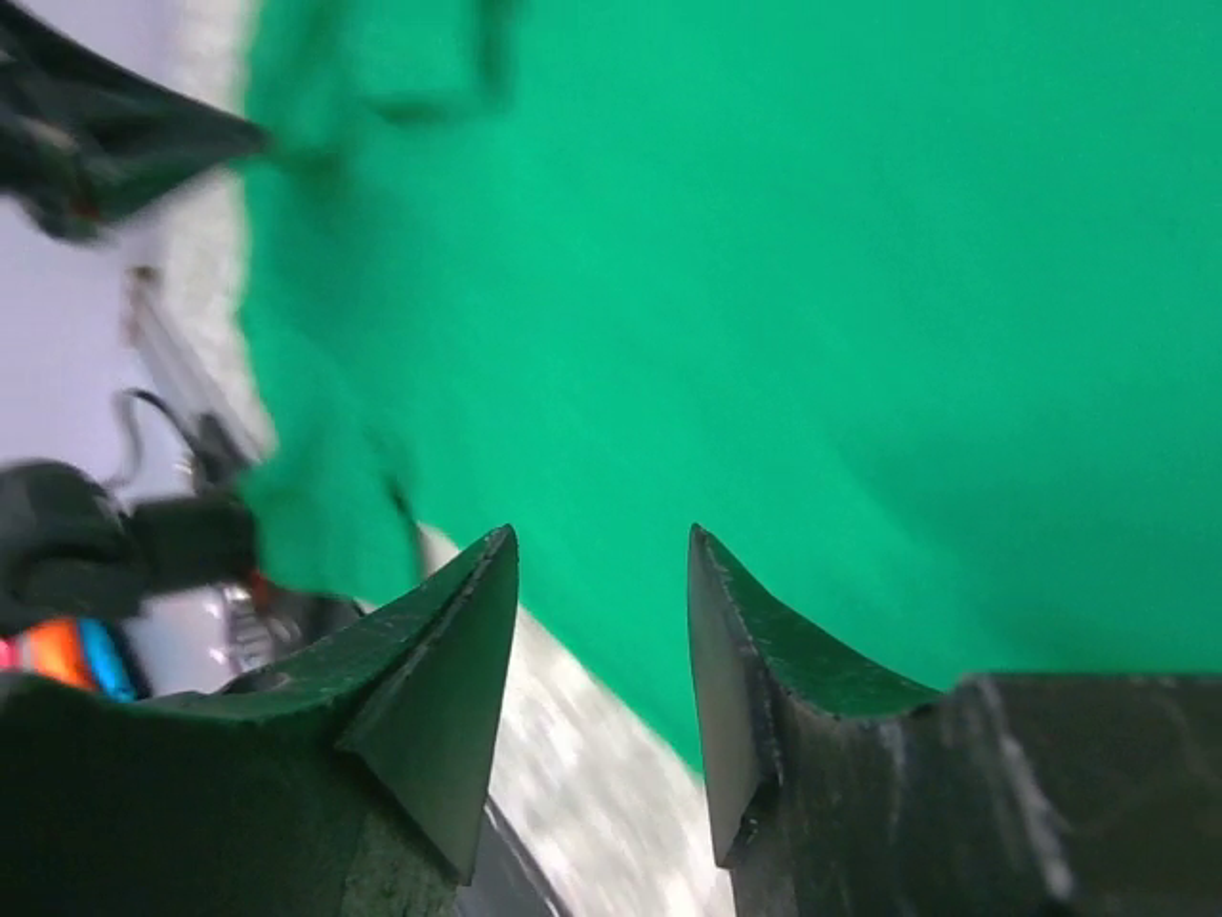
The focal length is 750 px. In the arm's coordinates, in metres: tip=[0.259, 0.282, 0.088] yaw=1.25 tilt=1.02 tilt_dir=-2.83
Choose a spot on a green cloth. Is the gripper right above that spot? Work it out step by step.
Green cloth: pixel (837, 285)
Where the gripper would land: (803, 498)
Error right in the picture ≈ 0.009 m
Error up in the picture ≈ 0.056 m
Picture right, in the arm's axes = (cos(yaw), sin(yaw)) = (cos(1.25), sin(1.25)) = (0.315, 0.949)
Picture up, in the arm's axes = (-sin(yaw), cos(yaw)) = (-0.949, 0.315)
Move = error right × picture right + error up × picture up = 0.009 × (0.315, 0.949) + 0.056 × (-0.949, 0.315) = (-0.050, 0.026) m
New position = tip + move = (0.259, 0.282) + (-0.050, 0.026) = (0.209, 0.308) m
Length of the move = √((-0.050)² + 0.026²) = 0.056 m
Lined up (within 0.02 m)? 0.056 ≥ 0.02, so no
